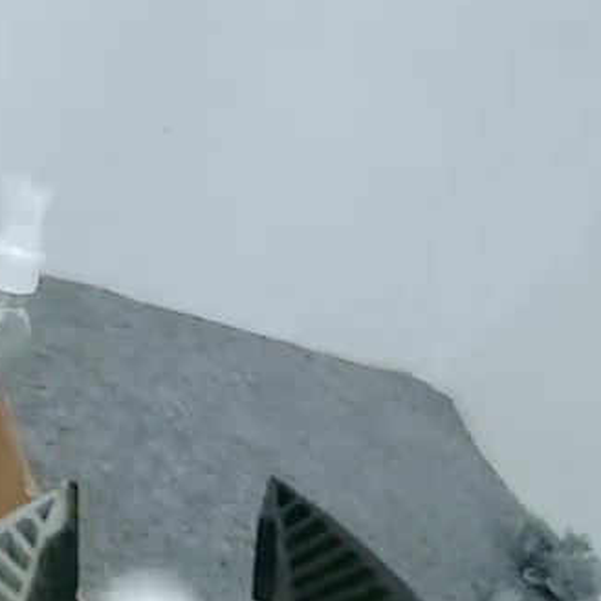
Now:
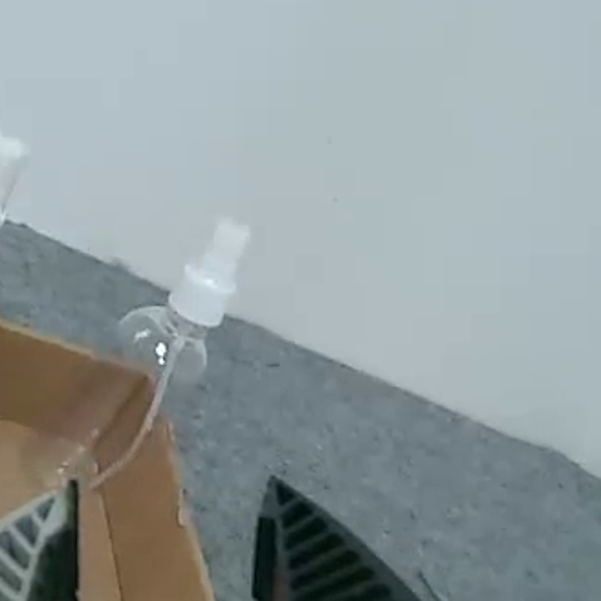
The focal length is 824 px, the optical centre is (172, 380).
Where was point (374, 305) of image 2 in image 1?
[216, 255]
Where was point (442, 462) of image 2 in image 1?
[297, 399]
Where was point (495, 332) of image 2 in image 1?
[333, 268]
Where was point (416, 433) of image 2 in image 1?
[270, 374]
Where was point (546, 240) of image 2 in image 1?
[367, 174]
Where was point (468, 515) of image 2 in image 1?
[325, 446]
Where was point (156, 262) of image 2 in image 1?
out of view
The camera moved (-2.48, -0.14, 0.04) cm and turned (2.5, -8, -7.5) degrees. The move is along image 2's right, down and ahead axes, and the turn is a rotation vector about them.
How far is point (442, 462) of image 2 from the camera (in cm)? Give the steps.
Match in image 1: (297, 399)
Lens distortion: small
Corrected for the turn = (297, 399) rotated by (-2.5, 8, 7.5) degrees = (412, 461)
Parallax in x = 412 - 442 = -30 px
Pixels from centre = 412 - 172 = 240 px
Depth = (focal length * move right - pixels from centre * move ahead) / parallax = (824 * (-2.48) - 240 * 0.04) / (-30) = (-2043.52 - 9.6) / (-30) = -2053.12 / (-30) = 68.4 cm
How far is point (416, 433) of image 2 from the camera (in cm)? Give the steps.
Match in image 1: (270, 374)
Lens distortion: small
Corrected for the turn = (270, 374) rotated by (-2.5, 8, 7.5) degrees = (387, 431)
Parallax in x = 387 - 416 = -29 px
Pixels from centre = 387 - 172 = 215 px
Depth = (focal length * move right - pixels from centre * move ahead) / parallax = (824 * (-2.48) - 215 * 0.04) / (-29) = (-2043.52 - 8.6) / (-29) = -2052.12 / (-29) = 70.8 cm
